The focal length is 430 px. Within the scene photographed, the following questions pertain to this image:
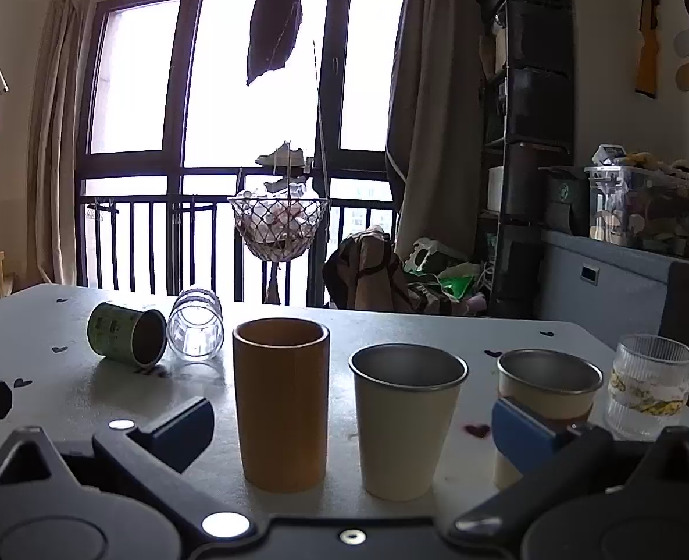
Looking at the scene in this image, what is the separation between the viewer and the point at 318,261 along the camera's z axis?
2232 millimetres

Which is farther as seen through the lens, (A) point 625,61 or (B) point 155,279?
(B) point 155,279

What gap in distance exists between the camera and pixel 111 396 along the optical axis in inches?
15.71

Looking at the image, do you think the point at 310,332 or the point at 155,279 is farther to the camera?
the point at 155,279

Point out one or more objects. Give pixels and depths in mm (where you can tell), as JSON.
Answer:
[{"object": "ribbed glass", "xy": [650, 393]}, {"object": "clear glass", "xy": [195, 332]}, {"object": "orange cup", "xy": [281, 405], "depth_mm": 273}, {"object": "brown-sleeved metal cup", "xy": [545, 402]}, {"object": "green cup", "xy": [125, 338], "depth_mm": 451}, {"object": "cream metal cup", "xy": [406, 420], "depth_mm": 257}]

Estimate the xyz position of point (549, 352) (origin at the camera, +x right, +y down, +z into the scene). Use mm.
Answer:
(157, 55, 304)

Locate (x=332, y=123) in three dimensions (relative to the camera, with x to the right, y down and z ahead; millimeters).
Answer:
(-65, -791, 2104)

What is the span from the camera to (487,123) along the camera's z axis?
1.69 metres

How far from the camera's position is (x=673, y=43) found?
991 mm

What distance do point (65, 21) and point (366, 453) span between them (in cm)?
284.1

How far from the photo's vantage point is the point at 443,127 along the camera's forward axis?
1.85 metres

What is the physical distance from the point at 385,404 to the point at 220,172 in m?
2.13

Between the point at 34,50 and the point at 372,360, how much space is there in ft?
9.26

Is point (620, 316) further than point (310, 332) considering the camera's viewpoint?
Yes

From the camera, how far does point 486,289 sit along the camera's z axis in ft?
5.30

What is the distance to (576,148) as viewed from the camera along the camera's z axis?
1350mm

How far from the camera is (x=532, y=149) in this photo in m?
1.38

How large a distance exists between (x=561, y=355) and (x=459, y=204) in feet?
5.64
